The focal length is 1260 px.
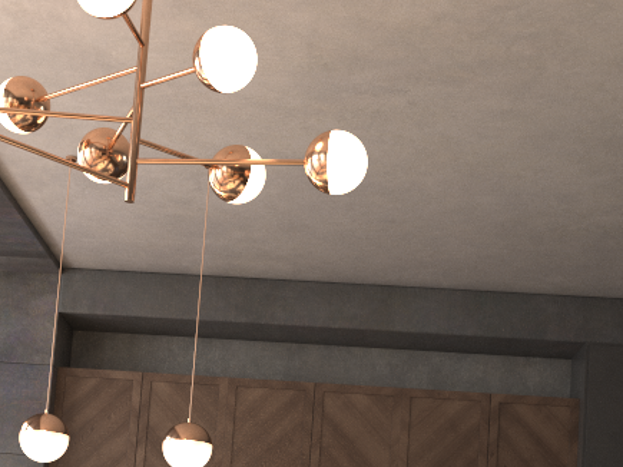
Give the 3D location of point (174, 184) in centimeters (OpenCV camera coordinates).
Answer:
(-72, -25, 673)

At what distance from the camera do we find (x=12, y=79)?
14.5ft

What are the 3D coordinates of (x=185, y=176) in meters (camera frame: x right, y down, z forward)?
(-0.65, -0.28, 6.62)

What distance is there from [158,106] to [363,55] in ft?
3.50

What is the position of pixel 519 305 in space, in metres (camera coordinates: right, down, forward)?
(1.32, 0.46, 8.19)

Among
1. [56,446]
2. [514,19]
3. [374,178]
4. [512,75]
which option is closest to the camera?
[514,19]

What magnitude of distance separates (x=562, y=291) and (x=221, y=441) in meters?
2.37

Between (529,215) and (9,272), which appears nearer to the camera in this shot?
(529,215)

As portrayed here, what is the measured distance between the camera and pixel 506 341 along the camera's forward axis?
8228mm

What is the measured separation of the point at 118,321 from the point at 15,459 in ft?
3.75

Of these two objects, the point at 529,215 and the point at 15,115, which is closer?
the point at 15,115

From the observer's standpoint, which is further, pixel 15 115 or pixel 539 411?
pixel 539 411

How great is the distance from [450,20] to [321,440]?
149 inches

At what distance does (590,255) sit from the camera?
24.4ft

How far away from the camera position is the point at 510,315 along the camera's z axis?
26.8ft

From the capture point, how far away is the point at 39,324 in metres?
8.19

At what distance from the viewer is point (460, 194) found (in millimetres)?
6622

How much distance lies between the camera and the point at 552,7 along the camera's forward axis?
4.81 metres

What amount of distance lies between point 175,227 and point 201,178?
0.83 metres

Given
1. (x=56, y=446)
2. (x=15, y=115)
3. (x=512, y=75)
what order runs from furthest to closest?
(x=56, y=446) > (x=512, y=75) > (x=15, y=115)

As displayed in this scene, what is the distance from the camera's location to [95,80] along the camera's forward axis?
167 inches

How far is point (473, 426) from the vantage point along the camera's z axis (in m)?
8.09

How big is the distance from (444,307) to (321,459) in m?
1.25
